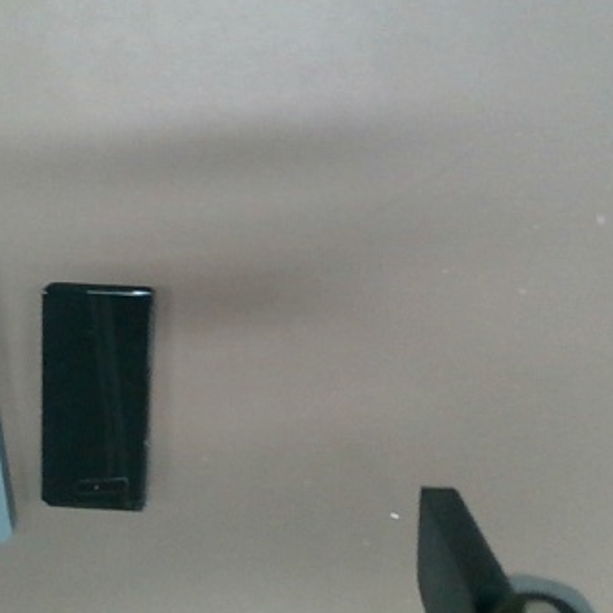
<question>Can the hand, opened 1 inch, get around the phone?</question>
<answer>no</answer>
<question>Camera distance of the phone? Roughly is fine.</question>
<answer>The phone has a depth from the camera of 19 inches.</answer>
